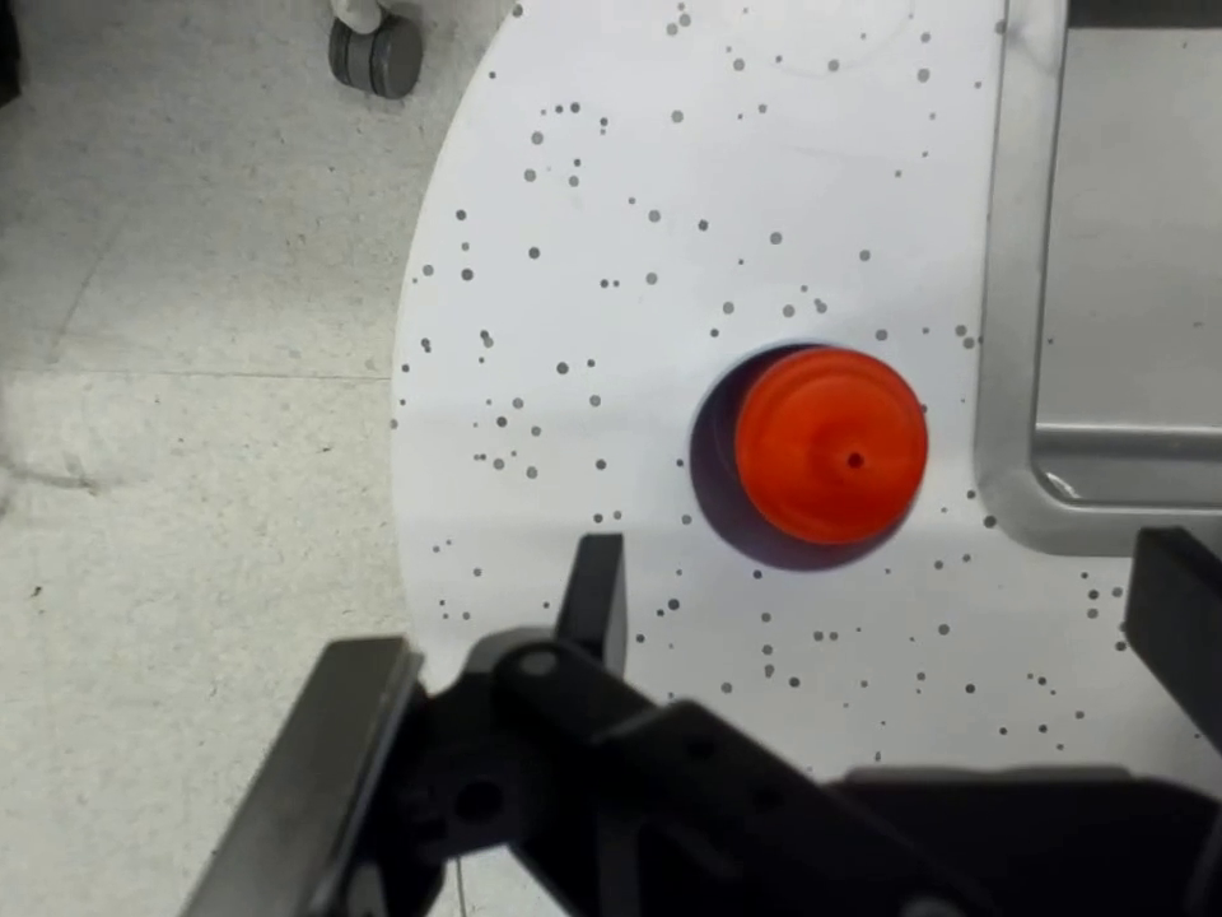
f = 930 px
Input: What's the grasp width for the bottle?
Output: 3 cm
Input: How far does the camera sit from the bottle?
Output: 16 cm
